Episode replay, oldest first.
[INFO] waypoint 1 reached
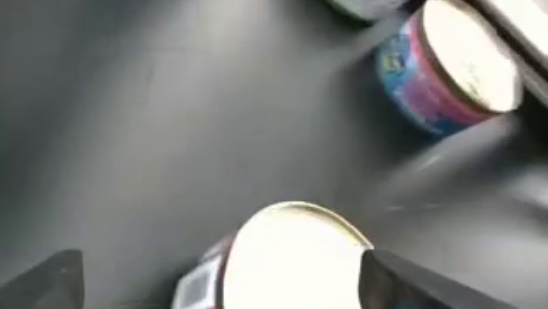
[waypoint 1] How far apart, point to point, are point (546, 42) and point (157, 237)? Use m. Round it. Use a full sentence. distance from point (546, 42) to point (157, 237) is roughly 0.45 m
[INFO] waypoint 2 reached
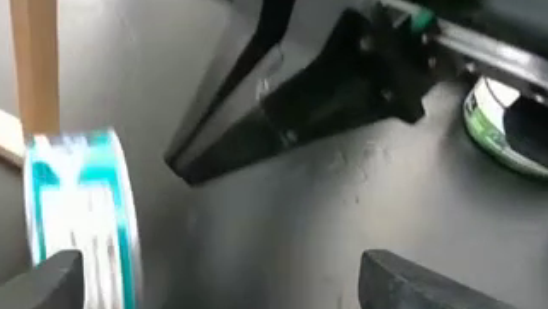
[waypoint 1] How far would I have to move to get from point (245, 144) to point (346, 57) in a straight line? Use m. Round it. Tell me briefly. Straight-line distance, point (245, 144) to point (346, 57): 0.12 m.
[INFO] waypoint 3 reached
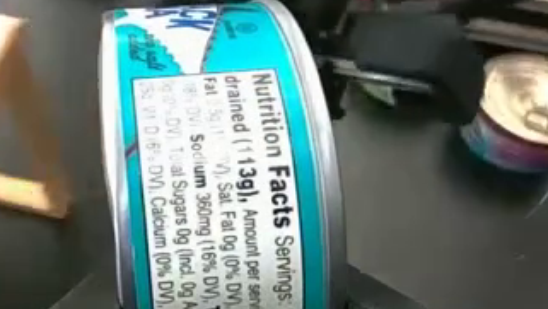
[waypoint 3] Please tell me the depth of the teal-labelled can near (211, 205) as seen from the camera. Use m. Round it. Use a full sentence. The distance from the camera to the teal-labelled can near (211, 205) is 0.08 m.
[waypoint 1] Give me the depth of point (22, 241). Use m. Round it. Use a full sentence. The depth of point (22, 241) is 0.18 m.
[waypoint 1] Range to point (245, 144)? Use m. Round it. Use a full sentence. Looking through the camera, point (245, 144) is about 0.27 m away.
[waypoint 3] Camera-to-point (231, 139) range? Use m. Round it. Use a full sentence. The range from the camera to point (231, 139) is 0.08 m.
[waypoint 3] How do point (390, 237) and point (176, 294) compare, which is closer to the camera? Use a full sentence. Of point (390, 237) and point (176, 294), the camera is closer to point (176, 294).
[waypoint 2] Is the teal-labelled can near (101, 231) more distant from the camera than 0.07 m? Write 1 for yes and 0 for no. 1
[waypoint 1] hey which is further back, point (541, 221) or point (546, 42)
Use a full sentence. Between point (541, 221) and point (546, 42), the greater distance from the camera belongs to point (546, 42).
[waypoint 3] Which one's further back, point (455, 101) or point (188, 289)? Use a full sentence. Ranking point (455, 101) and point (188, 289) by depth, the farther comes out as point (455, 101).
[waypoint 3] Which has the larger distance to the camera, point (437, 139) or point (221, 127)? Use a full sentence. Given point (437, 139) and point (221, 127), the farther one from the lens is point (437, 139).
